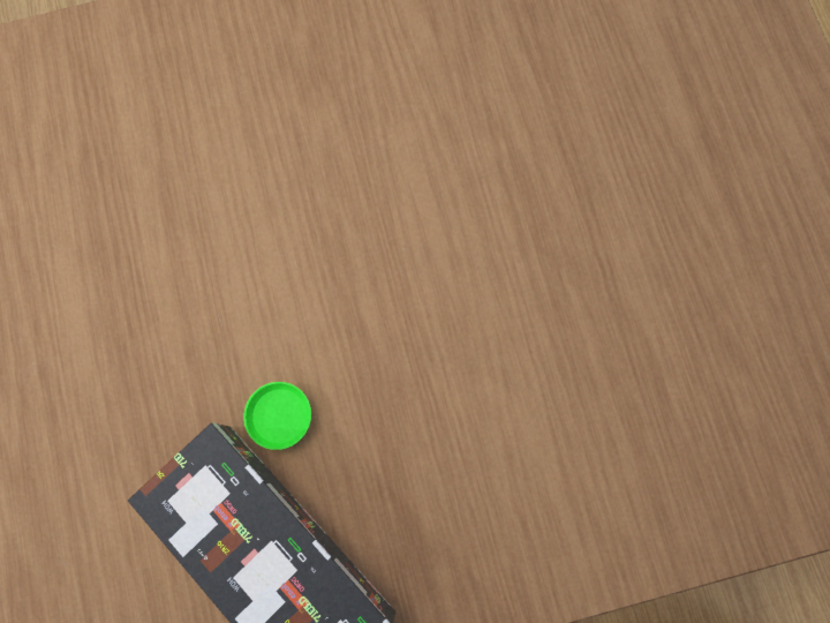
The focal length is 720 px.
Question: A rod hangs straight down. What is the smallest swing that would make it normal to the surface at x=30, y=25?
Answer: 0°

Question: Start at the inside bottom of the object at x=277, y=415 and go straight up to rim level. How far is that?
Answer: 1 cm

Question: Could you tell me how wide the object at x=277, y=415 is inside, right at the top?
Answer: 6 cm

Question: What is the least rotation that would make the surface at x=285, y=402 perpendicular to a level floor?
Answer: 90°

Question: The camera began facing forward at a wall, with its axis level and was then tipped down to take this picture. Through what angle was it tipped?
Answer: 78°

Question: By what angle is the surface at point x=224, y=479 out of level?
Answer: 0°

